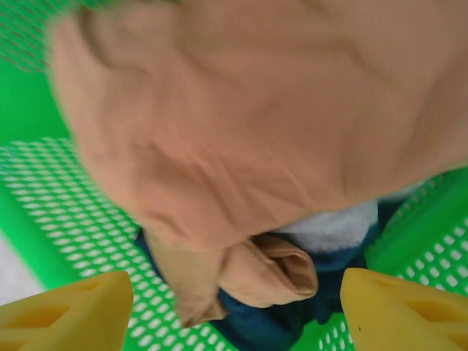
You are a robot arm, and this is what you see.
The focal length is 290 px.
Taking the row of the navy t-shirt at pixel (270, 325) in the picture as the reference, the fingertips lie above it.
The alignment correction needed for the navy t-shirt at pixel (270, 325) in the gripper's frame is 0.024 m to the right and 0.090 m down.
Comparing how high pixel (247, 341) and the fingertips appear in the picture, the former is lower.
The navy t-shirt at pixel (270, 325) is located 0.107 m from the end effector's fingertips.
